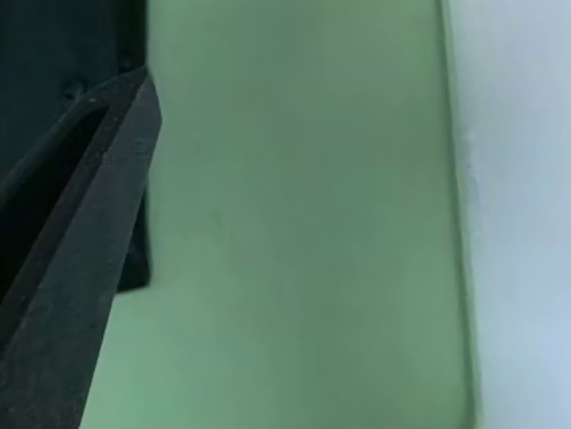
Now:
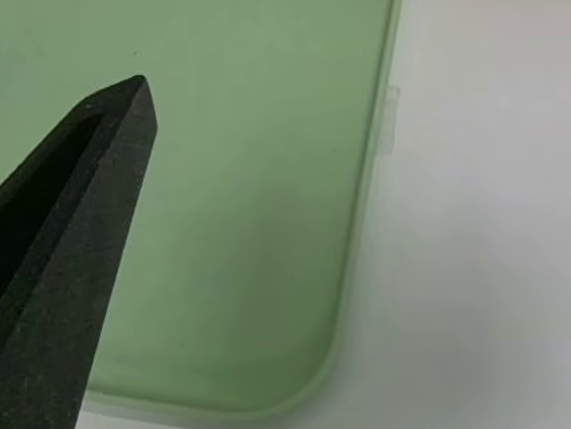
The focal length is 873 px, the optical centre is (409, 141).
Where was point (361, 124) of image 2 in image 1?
[440, 180]
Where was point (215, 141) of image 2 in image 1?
[303, 225]
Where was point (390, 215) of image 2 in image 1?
[491, 269]
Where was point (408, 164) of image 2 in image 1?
[495, 213]
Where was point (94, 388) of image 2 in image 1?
out of view
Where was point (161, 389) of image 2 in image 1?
out of view
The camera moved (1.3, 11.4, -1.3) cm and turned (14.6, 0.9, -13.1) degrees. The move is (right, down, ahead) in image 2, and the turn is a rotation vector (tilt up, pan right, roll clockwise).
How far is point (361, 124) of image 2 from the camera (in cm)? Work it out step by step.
Same point in image 1: (440, 180)
Lens distortion: small
With the camera's turn undone = (440, 180) rotated by (-14.6, -0.9, 13.1) degrees = (391, 413)
Disparity in y = 413 - 124 = 289 px
Pixels from centre = 413 - 141 = 272 px
Depth = (focal length * move down - pixels from centre * move ahead) / disparity = (873 * 11.4 - 272 * (-1.3)) / 289 = (9952.2 - (-353.6)) / 289 = 10305.8 / 289 = 35.7 cm
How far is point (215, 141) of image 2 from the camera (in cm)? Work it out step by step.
Same point in image 1: (303, 225)
Lens distortion: small
With the camera's turn undone = (303, 225) rotated by (-14.6, -0.9, 13.1) degrees = (239, 428)
Disparity in y = 428 - 141 = 287 px
Pixels from centre = 428 - 141 = 287 px
Depth = (focal length * move down - pixels from centre * move ahead) / disparity = (873 * 11.4 - 287 * (-1.3)) / 287 = (9952.2 - (-373.1)) / 287 = 10325.3 / 287 = 36.0 cm
